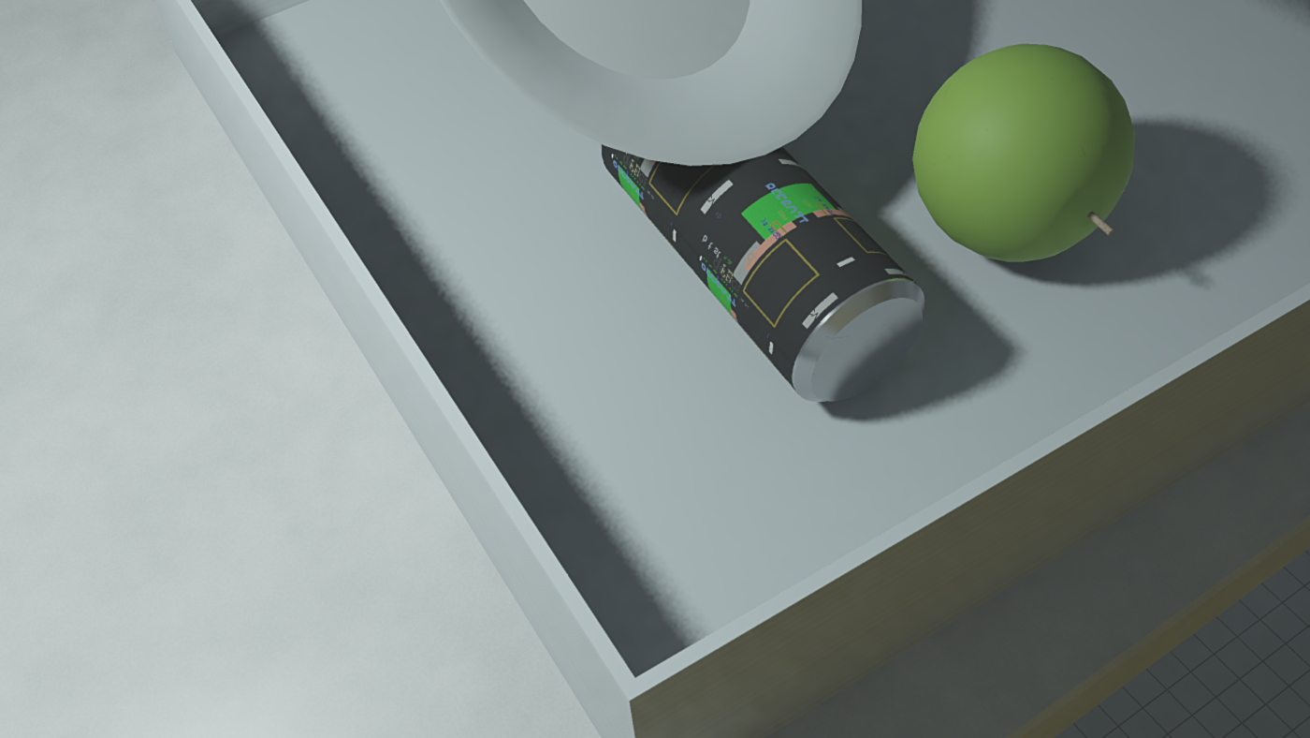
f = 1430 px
What is the distance between the camera and the can seen at <783, 266>?
A) 85.9 inches
B) 39.6 inches
C) 18.2 inches
D) 186.6 inches
C
Tell me whether the spot at pixel <128, 7> is closer to the camera than the spot at pixel <799, 361>.
A) Yes
B) No
B
Judging from the image, how far is the spot at pixel <1062, 46> from the can seen at <783, 266>?
A) 12.1 inches
B) 8.2 inches
B
How far away does the spot at pixel <361, 323> sit from the point where this was shot?
A) 40.1 inches
B) 18.9 inches
B
Along the camera's depth axis, how much farther is the spot at pixel <1062, 46> than the spot at pixel <451, 481>?
A) 2.2 inches
B) 8.0 inches
C) 5.2 inches
D) 3.4 inches
C
